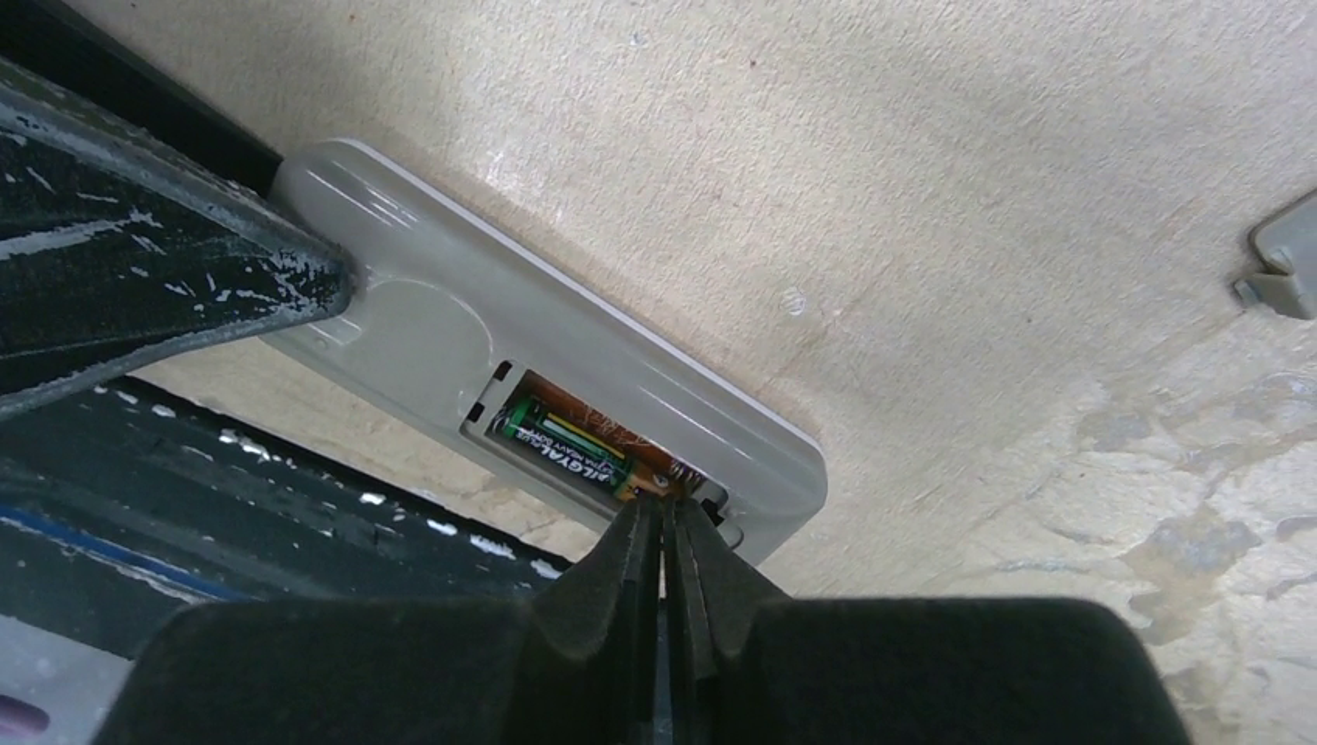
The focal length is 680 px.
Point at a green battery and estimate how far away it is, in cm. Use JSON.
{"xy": [597, 464], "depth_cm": 14.7}
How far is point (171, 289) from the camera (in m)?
0.102
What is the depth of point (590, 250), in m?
0.144
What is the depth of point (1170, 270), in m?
0.134
